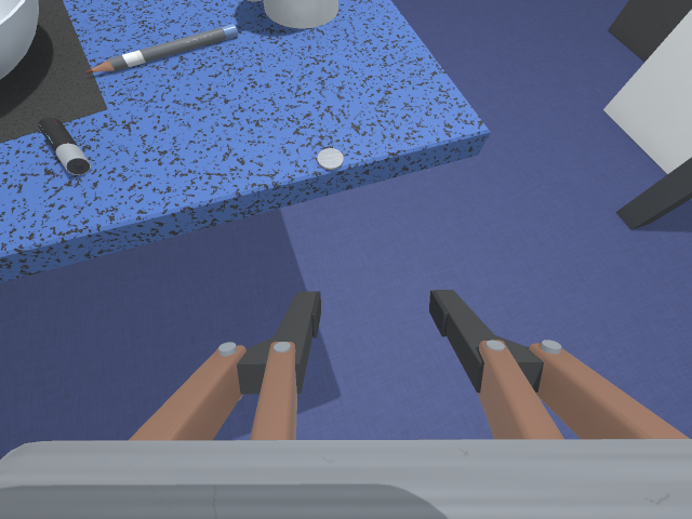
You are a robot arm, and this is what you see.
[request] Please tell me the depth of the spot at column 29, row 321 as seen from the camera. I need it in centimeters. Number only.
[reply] 89.6
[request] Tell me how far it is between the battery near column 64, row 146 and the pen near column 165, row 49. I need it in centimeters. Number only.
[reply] 12.7
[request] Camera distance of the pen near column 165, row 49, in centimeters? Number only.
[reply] 28.1
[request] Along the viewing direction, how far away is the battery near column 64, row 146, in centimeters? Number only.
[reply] 22.0
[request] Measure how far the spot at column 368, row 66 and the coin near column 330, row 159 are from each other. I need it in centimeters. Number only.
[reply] 11.8
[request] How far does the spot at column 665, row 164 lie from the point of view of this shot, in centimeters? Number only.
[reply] 122.2
